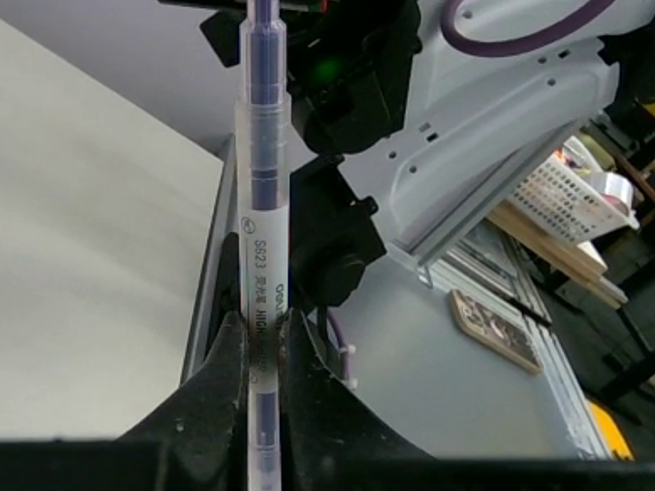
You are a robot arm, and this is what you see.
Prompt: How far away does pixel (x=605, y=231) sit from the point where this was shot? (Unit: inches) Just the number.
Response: 42.1

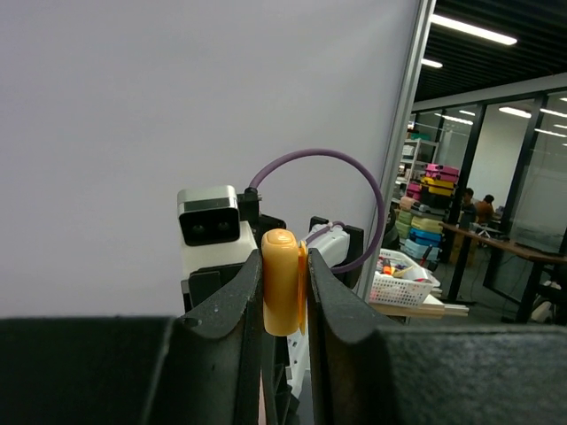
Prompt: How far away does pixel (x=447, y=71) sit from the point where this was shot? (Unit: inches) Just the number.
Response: 197.4

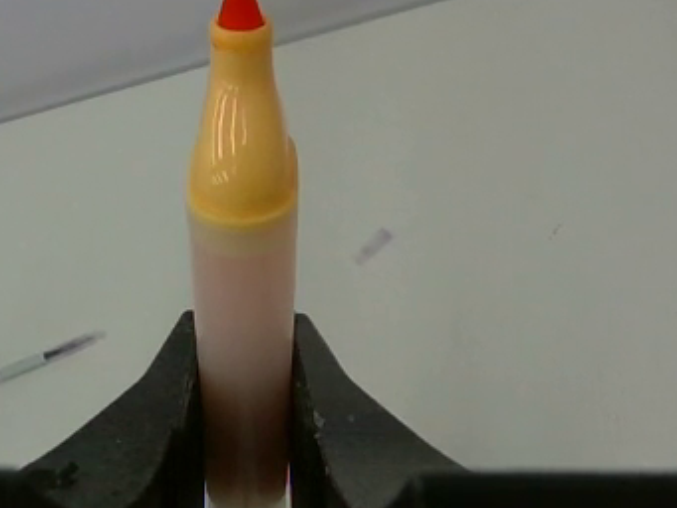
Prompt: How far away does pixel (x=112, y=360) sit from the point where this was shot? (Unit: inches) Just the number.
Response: 23.8

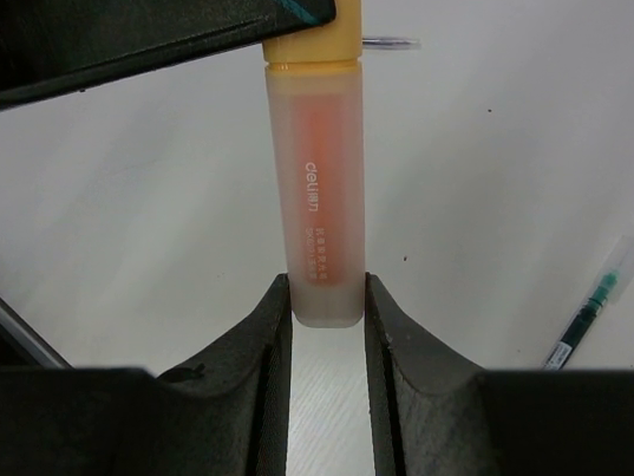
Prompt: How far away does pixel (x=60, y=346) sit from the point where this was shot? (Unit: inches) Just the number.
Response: 15.3

